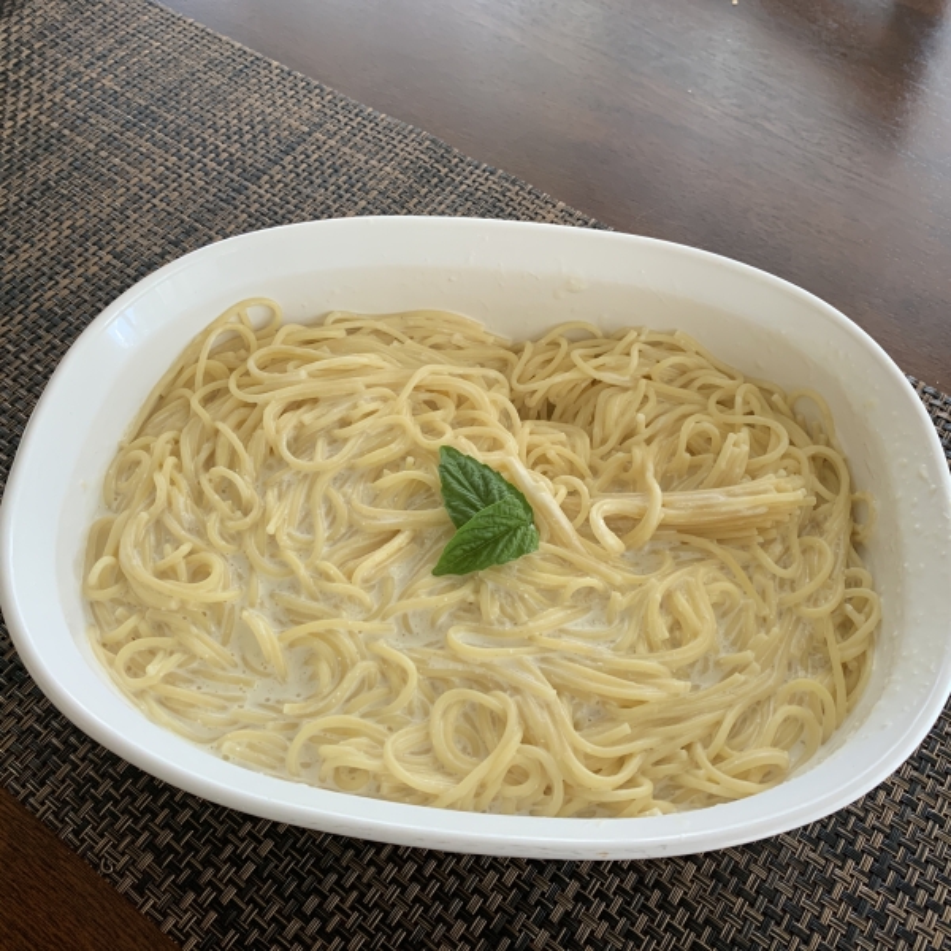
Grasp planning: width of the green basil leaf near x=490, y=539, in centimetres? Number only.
1.8
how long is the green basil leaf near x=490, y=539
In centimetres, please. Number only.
3.5
